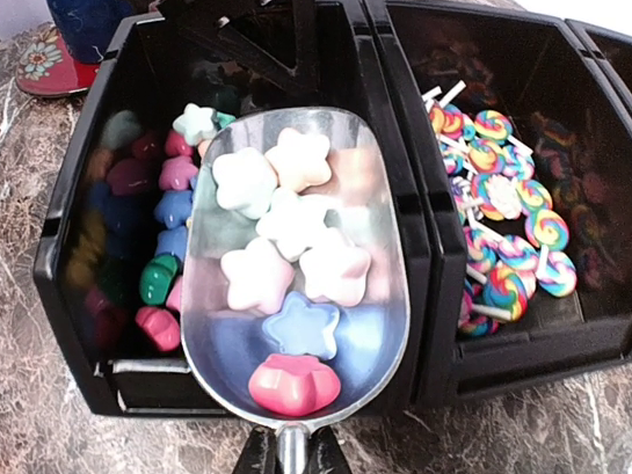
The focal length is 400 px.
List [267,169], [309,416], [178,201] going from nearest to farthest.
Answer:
1. [309,416]
2. [267,169]
3. [178,201]

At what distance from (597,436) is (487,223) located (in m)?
0.159

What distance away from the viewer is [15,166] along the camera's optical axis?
9.65 inches

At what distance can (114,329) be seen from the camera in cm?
13.6

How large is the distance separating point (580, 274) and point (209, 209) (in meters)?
0.187

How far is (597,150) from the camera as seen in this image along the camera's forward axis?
159 millimetres

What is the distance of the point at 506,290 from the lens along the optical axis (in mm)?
168

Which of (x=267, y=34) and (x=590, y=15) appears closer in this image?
(x=267, y=34)

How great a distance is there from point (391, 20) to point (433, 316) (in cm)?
12.9

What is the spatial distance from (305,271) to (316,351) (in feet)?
0.080

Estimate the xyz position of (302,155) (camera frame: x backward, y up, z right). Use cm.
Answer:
(-13.1, 2.7, -0.5)

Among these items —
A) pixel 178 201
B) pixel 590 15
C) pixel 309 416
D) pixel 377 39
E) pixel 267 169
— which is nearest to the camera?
pixel 309 416

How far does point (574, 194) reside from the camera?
18.3cm

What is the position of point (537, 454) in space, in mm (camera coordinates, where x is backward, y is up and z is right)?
(-181, -124, 129)

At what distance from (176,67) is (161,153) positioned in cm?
4.7

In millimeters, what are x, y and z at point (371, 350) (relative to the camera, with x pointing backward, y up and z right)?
(-105, -31, 15)

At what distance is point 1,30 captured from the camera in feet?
1.194

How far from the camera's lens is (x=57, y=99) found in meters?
0.284

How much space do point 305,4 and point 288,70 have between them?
0.041 metres

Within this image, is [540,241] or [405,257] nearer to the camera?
[405,257]

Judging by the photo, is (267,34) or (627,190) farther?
(267,34)

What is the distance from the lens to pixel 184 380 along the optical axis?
0.122m

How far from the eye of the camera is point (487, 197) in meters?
0.194
